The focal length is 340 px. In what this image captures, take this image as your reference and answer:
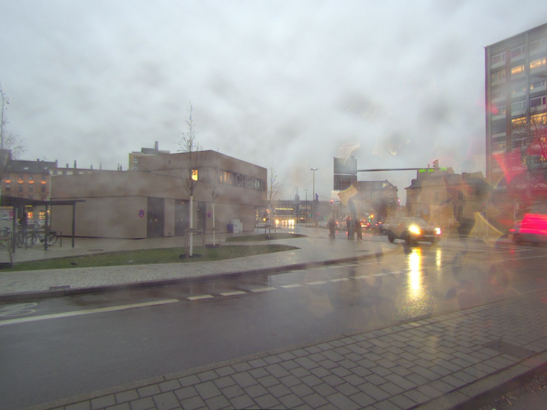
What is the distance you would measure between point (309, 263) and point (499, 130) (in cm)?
7966

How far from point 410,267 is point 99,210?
2161 centimetres

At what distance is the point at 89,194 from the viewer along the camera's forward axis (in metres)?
24.3

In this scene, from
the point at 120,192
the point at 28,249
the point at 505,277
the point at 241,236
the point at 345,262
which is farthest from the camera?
the point at 241,236

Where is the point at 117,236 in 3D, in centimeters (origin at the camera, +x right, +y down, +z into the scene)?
(-1081, 207, 2283)

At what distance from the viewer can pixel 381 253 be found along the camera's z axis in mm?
13863

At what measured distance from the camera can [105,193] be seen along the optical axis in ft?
77.9

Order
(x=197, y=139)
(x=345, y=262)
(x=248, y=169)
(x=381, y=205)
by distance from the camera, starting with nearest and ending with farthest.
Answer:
1. (x=345, y=262)
2. (x=197, y=139)
3. (x=248, y=169)
4. (x=381, y=205)

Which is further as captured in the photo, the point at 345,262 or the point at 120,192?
the point at 120,192

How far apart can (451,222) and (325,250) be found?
5191 cm

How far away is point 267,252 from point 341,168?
579 inches

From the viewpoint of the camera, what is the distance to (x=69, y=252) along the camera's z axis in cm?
1519

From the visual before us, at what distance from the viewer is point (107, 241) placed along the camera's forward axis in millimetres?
19436

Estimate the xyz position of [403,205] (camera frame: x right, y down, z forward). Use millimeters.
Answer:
(23109, 112, 60803)

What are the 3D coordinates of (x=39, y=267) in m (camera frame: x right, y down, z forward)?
(-7.00, 1.80, 9.80)

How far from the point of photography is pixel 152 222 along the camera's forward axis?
24676 mm

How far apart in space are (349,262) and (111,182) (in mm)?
19042

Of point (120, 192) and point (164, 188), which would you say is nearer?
point (120, 192)

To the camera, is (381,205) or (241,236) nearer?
(241,236)

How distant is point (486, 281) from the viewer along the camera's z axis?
741 cm

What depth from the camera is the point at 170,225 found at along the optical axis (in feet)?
85.4

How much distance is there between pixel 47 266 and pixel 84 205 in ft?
52.3

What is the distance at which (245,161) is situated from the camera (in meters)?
37.9
